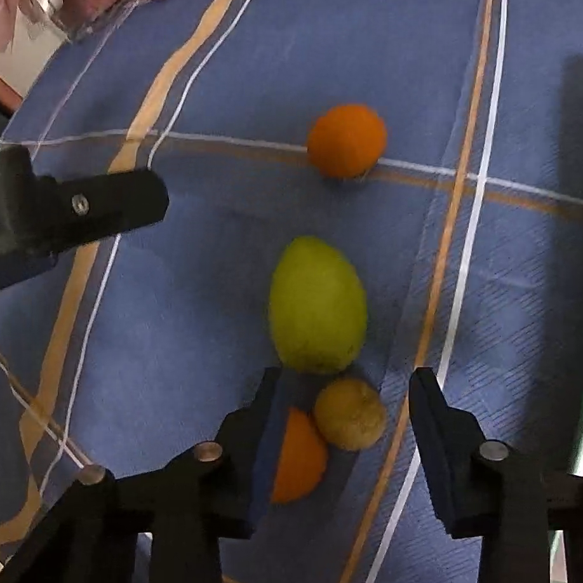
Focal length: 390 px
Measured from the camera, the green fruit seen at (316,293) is 132 mm away.
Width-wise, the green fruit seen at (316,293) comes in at 34 mm.
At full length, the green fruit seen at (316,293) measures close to 50 mm.
